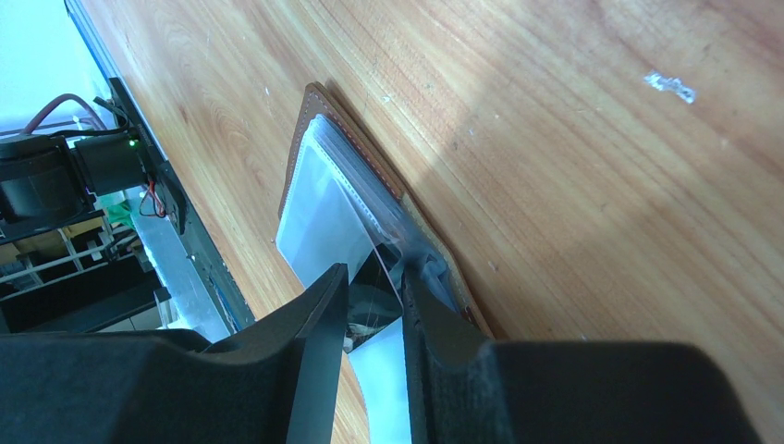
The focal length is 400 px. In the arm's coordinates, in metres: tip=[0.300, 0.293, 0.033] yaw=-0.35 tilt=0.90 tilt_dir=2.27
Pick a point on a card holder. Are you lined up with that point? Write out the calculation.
Card holder: at (319, 203)
Spot straight below the gripper: (372, 271)
Error right in the image ≈ -0.031 m
Error up in the image ≈ 0.018 m
Image right, in the arm's axes = (cos(yaw), sin(yaw)) = (cos(-0.35), sin(-0.35)) = (0.939, -0.343)
Image up, in the arm's axes = (-sin(yaw), cos(yaw)) = (0.343, 0.939)
Move = error right × image right + error up × image up = -0.031 × (0.939, -0.343) + 0.018 × (0.343, 0.939) = (-0.023, 0.028) m
Goal = tip + move = (0.300, 0.293) + (-0.023, 0.028) = (0.277, 0.321) m
Length of the move = √((-0.023)² + 0.028²) = 0.036 m
Lined up (within 0.02 m)? 0.036 ≥ 0.02, so no
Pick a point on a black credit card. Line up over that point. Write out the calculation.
Black credit card: at (370, 279)
Spot straight below the gripper: (372, 271)
Error right in the image ≈ -0.001 m
Error up in the image ≈ -0.004 m
Image right, in the arm's axes = (cos(yaw), sin(yaw)) = (cos(-0.35), sin(-0.35)) = (0.939, -0.343)
Image up, in the arm's axes = (-sin(yaw), cos(yaw)) = (0.343, 0.939)
Move = error right × image right + error up × image up = -0.001 × (0.939, -0.343) + (-0.004) × (0.343, 0.939) = (-0.002, -0.003) m
Goal = tip + move = (0.300, 0.293) + (-0.002, -0.003) = (0.298, 0.290) m
Length of the move = √((-0.002)² + (-0.003)²) = 0.004 m
Already lined up (within 0.02 m)? 0.004 < 0.02, so yes
